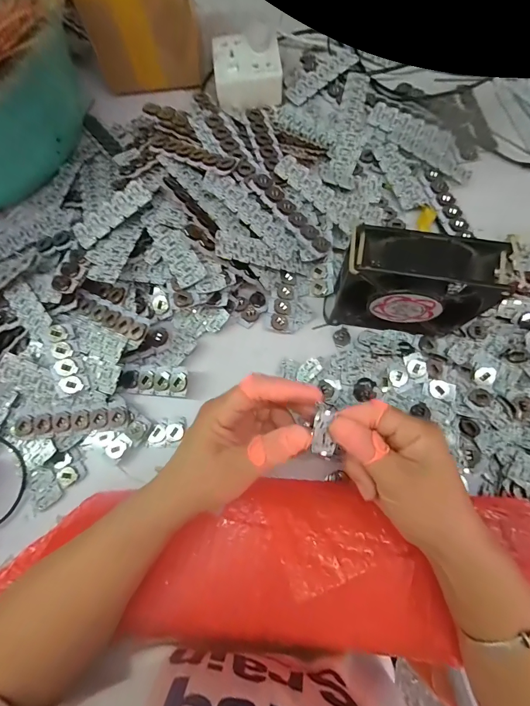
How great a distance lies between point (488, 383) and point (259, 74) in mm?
454

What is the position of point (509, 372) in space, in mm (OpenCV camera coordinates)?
(235, 19, 316)

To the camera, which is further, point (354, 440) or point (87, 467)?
point (87, 467)

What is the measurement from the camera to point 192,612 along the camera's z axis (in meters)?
0.29

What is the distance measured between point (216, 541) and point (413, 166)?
1.506 feet

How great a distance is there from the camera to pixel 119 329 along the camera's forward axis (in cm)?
32.6

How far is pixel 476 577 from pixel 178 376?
0.28m

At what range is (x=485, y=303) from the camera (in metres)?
0.26

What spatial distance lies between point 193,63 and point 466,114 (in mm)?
360

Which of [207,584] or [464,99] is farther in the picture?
[464,99]

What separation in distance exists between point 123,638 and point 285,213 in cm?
42.5

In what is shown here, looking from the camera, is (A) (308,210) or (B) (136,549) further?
(A) (308,210)

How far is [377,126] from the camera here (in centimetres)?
42.0

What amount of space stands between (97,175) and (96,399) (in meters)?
0.28

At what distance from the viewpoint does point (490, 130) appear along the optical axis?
0.41 metres

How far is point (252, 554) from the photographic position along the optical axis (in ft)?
0.87

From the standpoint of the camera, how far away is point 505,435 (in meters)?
0.30

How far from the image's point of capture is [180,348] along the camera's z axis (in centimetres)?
34.6

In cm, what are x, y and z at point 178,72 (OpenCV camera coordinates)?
(-11.6, -37.5, 43.8)

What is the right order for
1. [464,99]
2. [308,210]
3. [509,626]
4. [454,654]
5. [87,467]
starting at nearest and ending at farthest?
[509,626], [454,654], [87,467], [308,210], [464,99]

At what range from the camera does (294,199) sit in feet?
1.17

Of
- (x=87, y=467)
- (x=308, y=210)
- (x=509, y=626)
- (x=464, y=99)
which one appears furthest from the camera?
(x=464, y=99)

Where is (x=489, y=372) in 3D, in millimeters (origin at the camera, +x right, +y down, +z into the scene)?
(217, 19, 317)
